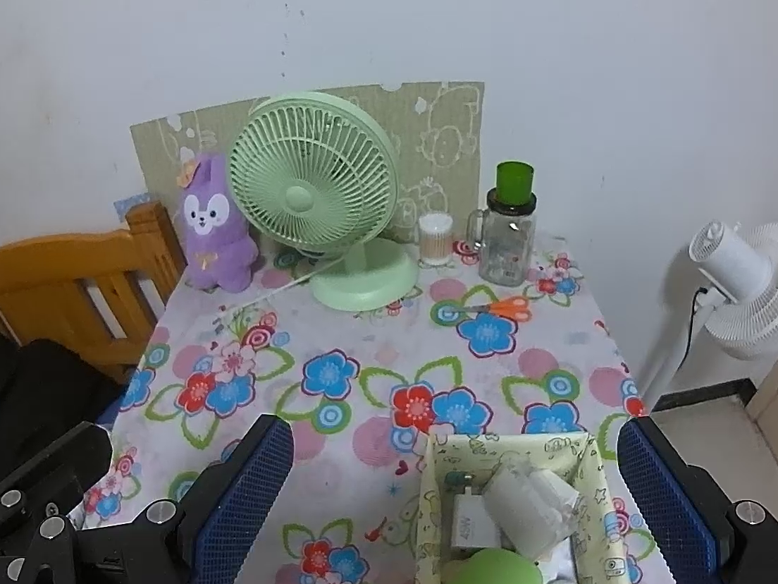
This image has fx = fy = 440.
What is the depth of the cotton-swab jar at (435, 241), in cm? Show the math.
Actual size: about 8.7 cm
Edges: (435, 212), (435, 265)
Size in the image = 265 - 212 = 53 px
Depth = focal length * actual size / size in the image = 440 * 8.7 / 53 = 72.2 cm
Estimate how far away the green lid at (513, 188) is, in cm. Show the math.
Actual size: about 6.3 cm
Edges: (512, 206), (516, 161)
Size in the image = sqrt((516 - 512)^2 + (206 - 161)^2) = 45 px
Depth = focal length * actual size / size in the image = 440 * 6.3 / 45 = 61.6 cm
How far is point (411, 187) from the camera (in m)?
0.708
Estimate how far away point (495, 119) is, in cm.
64.4
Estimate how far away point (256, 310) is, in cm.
63.0
